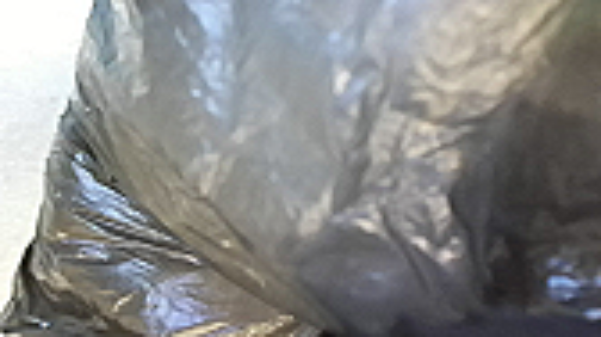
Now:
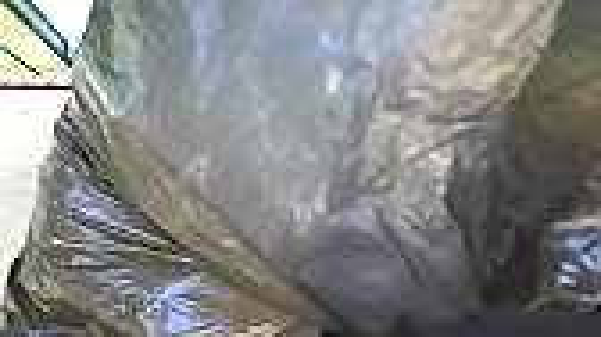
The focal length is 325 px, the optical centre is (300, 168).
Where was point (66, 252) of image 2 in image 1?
[72, 246]
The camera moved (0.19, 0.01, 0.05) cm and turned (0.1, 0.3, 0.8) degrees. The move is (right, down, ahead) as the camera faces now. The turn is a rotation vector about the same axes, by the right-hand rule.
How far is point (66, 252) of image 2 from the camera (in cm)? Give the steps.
Match in image 1: (72, 246)
Lens distortion: small
Without the rotation = (72, 246) rotated by (-0.1, -0.3, -0.8) degrees = (70, 250)
Parallax in x = 70 − 66 = 4 px, too small to triangulate
Depth by eye ≈ 14.7 cm
